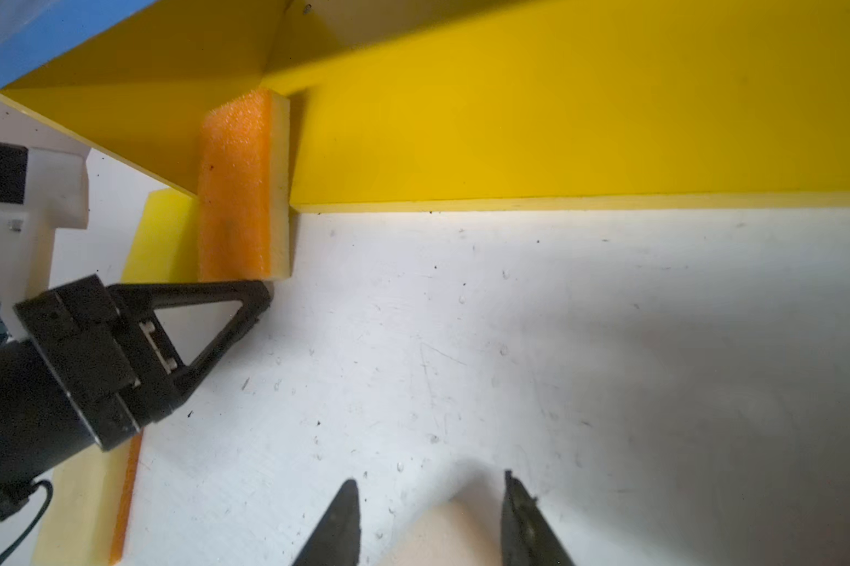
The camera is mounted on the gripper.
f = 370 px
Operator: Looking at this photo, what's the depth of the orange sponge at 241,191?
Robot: 0.239 m.
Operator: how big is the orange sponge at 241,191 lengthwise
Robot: 0.117 m.
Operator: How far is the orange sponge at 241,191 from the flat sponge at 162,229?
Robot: 0.099 m.
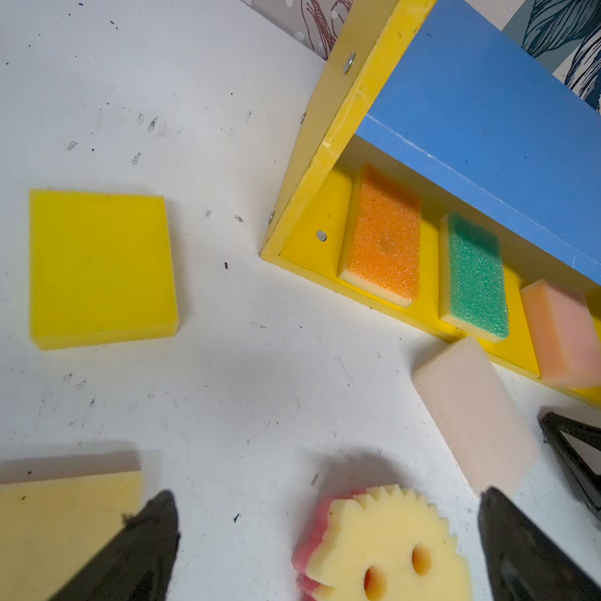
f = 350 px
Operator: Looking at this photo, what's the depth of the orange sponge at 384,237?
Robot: 0.307 m.
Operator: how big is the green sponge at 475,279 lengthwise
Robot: 0.118 m.
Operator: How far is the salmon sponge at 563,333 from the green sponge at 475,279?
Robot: 0.114 m.
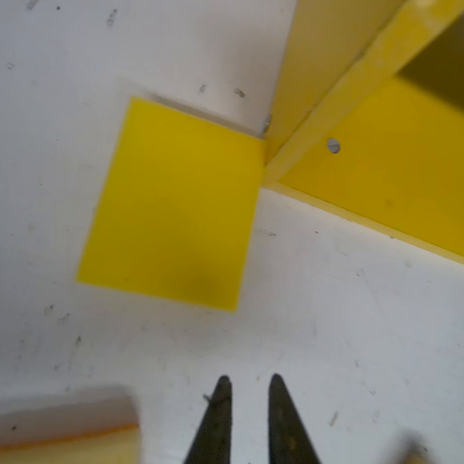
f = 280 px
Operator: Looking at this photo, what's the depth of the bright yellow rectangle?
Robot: 0.132 m.
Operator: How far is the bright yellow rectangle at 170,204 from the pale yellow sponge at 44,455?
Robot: 0.104 m.
